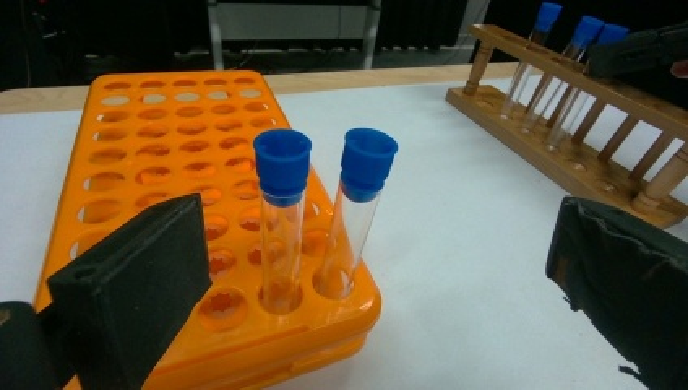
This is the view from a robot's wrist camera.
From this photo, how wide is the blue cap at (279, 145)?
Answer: Around 1.4 centimeters, I'd say.
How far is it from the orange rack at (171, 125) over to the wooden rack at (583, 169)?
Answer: Around 33.7 centimeters, point to point.
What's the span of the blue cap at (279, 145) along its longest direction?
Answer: It measures roughly 2.2 centimeters.
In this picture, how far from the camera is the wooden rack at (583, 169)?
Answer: Roughly 31.3 centimeters.
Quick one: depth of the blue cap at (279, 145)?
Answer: Looks like 10.3 centimeters.
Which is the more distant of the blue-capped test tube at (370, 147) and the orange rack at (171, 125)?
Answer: The orange rack, I'd say.
